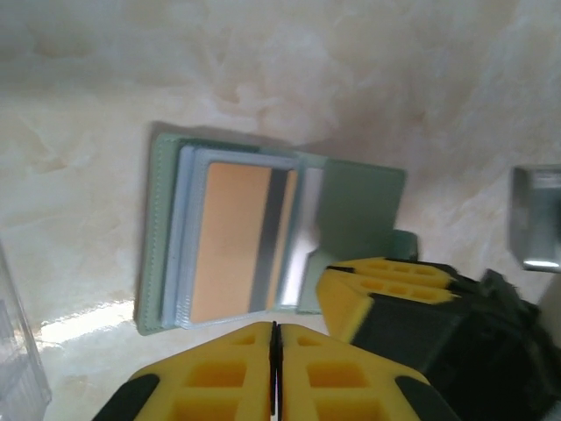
What's the camera depth reading for the spot at pixel (24, 16)? In metres, please. 0.126
What's the camera depth reading for the spot at pixel (38, 161)? In metres, please. 0.140
What's the camera depth reading for the spot at pixel (461, 298)? In metres, please. 0.148
What's the camera depth reading for the spot at pixel (357, 134)? In metres, please. 0.226
What's the camera depth reading for the spot at pixel (548, 325)? In metres, please. 0.149
What's the camera depth reading for the spot at pixel (47, 56)? In metres, please. 0.132
